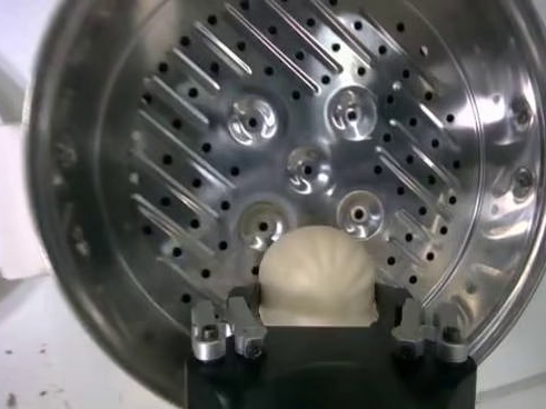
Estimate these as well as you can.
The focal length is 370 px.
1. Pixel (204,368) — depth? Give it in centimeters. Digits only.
13.7
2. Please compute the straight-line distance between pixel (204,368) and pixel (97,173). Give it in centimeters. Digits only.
14.1
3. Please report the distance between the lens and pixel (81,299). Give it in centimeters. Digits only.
19.1
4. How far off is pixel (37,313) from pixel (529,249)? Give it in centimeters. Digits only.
45.0
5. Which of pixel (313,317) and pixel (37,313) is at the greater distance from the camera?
pixel (37,313)
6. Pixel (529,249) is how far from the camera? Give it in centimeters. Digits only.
21.9
